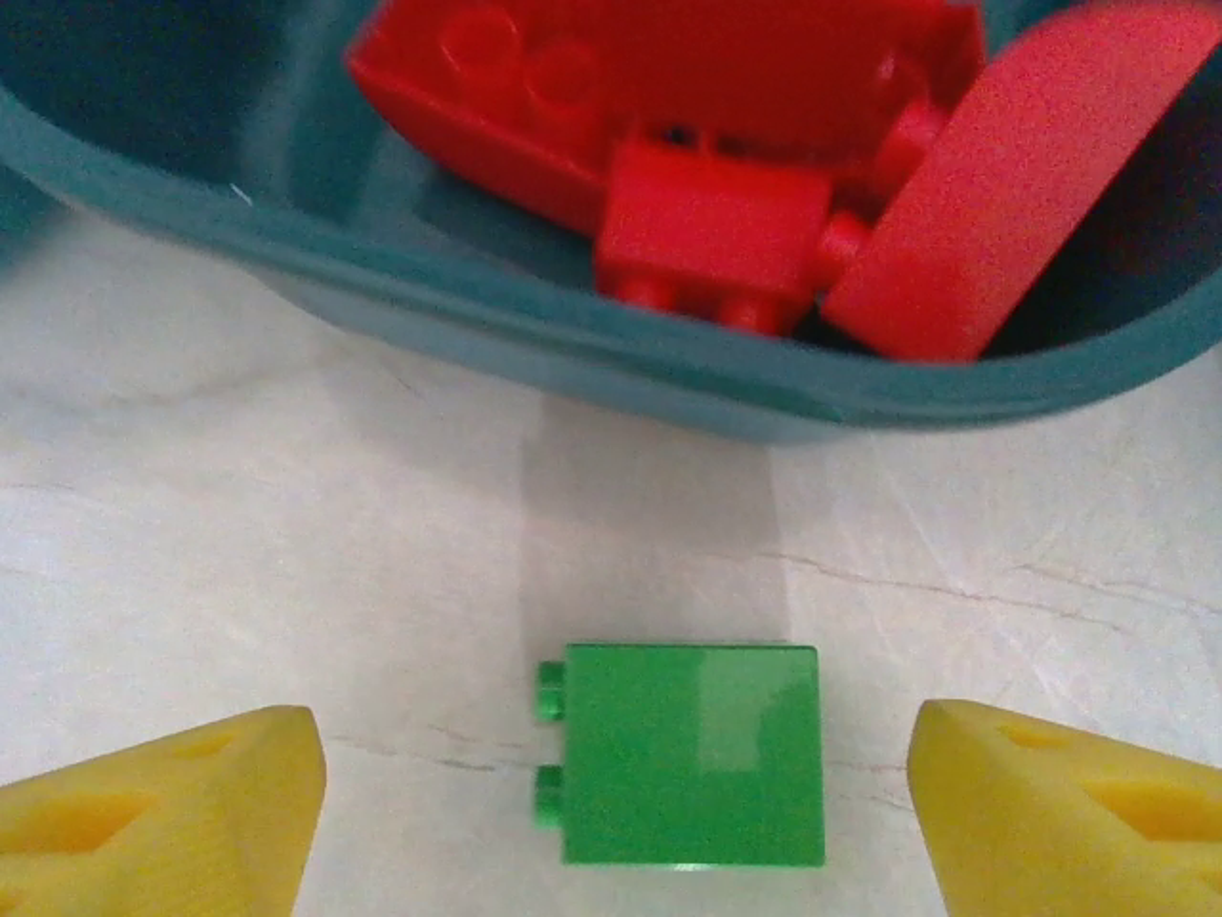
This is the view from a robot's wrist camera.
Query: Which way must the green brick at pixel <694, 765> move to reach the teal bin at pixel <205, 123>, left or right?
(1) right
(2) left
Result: (2) left
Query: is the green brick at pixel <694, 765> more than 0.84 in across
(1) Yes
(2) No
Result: (1) Yes
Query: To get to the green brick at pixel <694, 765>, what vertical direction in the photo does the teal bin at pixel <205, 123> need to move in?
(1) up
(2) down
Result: (2) down
